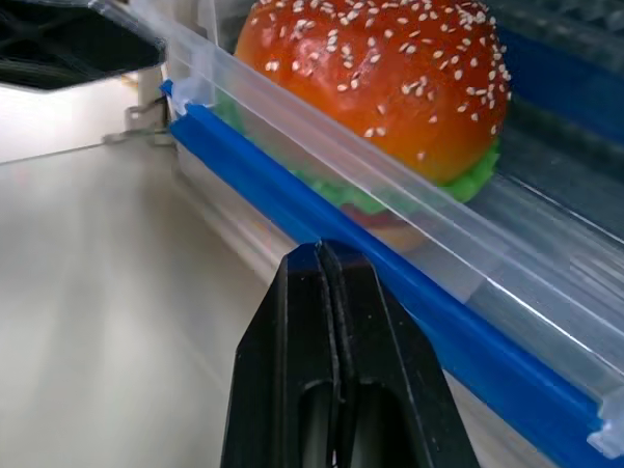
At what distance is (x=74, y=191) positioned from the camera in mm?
212

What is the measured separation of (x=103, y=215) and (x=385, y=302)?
17.9 cm

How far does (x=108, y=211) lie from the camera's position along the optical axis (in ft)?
0.677

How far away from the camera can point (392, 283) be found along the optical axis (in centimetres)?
9.8

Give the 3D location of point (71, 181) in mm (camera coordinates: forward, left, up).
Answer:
(218, 131, 29)

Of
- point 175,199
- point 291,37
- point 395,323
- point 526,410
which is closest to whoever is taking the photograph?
point 395,323

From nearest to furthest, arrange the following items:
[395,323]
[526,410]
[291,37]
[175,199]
[395,323]
[526,410]
[291,37]
[175,199]

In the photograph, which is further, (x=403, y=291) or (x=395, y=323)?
(x=403, y=291)

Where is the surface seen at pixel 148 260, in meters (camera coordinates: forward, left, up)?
(0.189, 0.076, -0.012)

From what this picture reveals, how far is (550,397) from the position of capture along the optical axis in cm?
8.8

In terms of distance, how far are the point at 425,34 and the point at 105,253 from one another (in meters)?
0.160

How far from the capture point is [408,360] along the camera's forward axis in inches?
2.39

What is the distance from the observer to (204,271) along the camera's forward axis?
0.190 metres

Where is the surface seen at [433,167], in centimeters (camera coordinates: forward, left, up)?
(13.5, -4.0, 2.2)

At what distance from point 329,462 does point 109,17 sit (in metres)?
0.107

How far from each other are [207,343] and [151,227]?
72 millimetres

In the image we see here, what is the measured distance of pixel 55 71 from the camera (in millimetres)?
99

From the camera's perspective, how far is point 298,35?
130 mm

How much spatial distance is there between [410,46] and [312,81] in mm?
32

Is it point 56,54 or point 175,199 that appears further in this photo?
point 175,199

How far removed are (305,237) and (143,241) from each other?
0.385ft

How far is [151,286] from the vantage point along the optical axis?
17.9cm

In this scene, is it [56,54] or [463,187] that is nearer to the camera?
[56,54]
